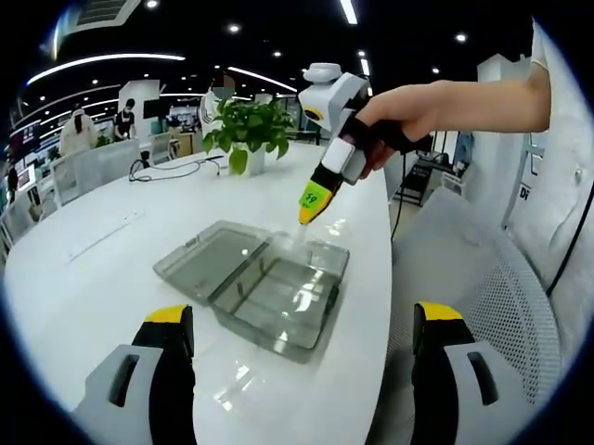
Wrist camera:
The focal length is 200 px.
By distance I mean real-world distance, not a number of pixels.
need distance point (178, 323) to point (295, 175)
Use a full sentence.
The distance from point (178, 323) to point (295, 175) is 726 mm.
What's the distance to point (252, 172) from the camera position? Use a full sentence.
Seen from the camera, point (252, 172) lies at a depth of 696 mm.
Can you tell how far point (457, 199) is from the camera? Use a full sentence.
The distance from the camera to point (457, 199) is 251 mm.
What depth does the camera see point (154, 124) at? Use a full sentence.
Point (154, 124) lies at roughly 2418 mm from the camera.
I'd like the distance from the camera to point (430, 161). Use a full sentence.
Point (430, 161) is at a depth of 2391 mm.
what is distance of point (178, 323) to the camera
Use a full sentence.
The camera sees point (178, 323) at a depth of 68 mm.
